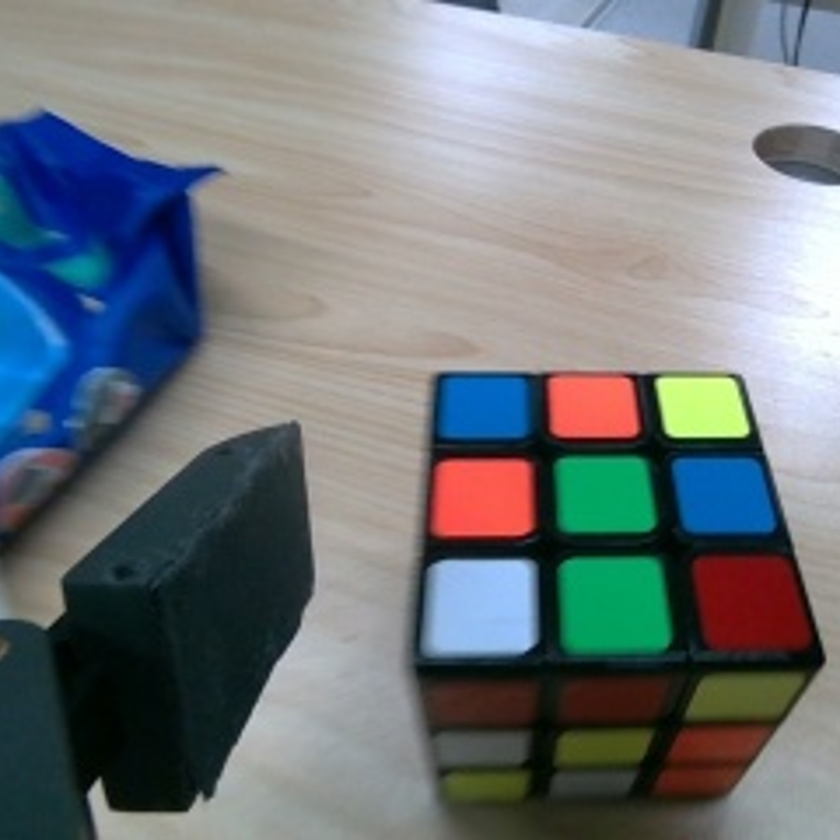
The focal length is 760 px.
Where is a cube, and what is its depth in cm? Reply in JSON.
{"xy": [617, 645], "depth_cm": 8.7}
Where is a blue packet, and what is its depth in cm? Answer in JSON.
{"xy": [61, 215], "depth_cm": 23.0}
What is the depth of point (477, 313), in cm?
23.3
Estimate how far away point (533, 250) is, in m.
0.26
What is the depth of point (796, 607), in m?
0.09
